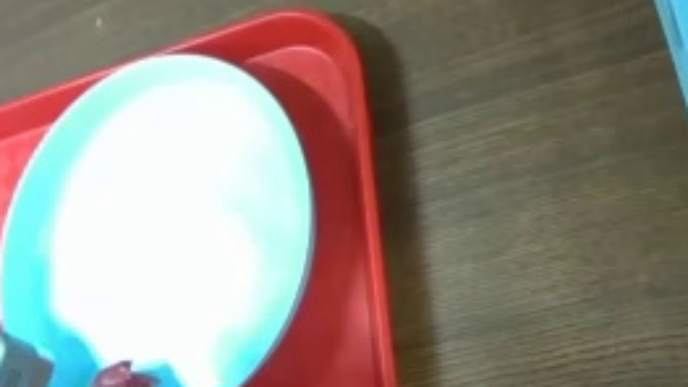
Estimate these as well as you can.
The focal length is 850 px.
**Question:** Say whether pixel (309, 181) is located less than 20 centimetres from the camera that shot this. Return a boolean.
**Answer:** False

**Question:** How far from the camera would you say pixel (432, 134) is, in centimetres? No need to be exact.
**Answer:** Roughly 38 centimetres

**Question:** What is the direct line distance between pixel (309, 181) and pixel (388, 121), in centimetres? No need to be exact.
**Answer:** Roughly 5 centimetres

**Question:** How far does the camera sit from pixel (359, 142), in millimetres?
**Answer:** Roughly 375 millimetres

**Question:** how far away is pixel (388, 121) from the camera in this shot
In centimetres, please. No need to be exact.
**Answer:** Roughly 39 centimetres

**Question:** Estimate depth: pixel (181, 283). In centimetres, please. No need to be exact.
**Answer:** Roughly 42 centimetres

